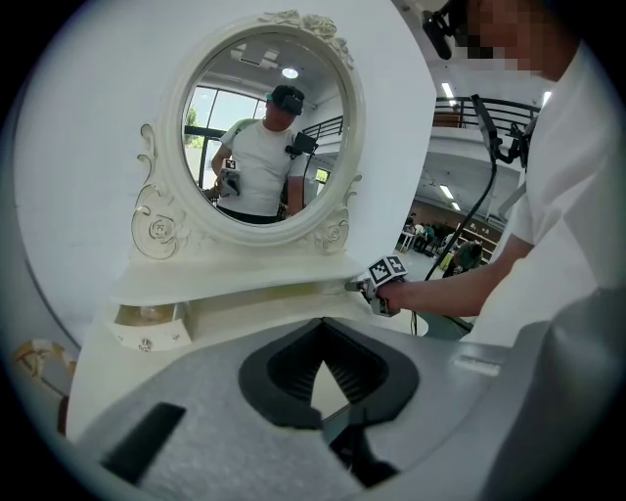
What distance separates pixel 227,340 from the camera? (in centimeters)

Roughly 26 cm.

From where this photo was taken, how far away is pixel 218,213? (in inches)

Maybe 12 in.

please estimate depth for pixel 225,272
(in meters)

About 0.33 m from the camera.

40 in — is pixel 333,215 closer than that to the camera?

Yes

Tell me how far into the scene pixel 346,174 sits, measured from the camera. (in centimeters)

Roughly 45 cm.

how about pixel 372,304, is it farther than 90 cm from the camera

No

